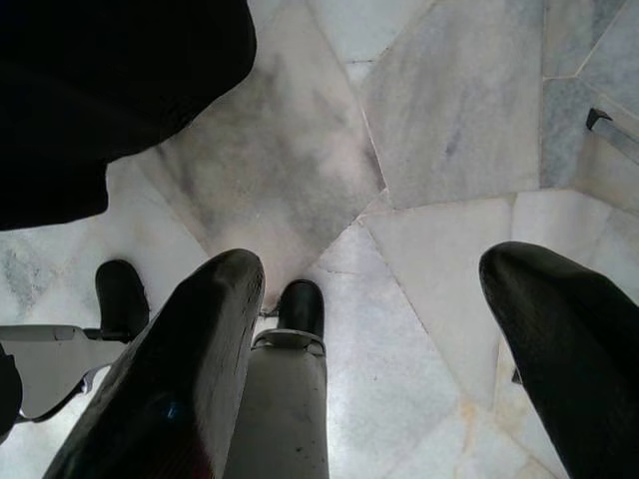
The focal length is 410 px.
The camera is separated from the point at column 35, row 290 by 62.4 centimeters.
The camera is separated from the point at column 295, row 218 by 61.8 centimeters.
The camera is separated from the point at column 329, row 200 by 61.6 centimeters.
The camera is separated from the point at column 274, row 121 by 61.1 centimeters.
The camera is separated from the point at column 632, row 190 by 61.6 centimeters.
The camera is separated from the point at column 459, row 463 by 63.7 centimeters.
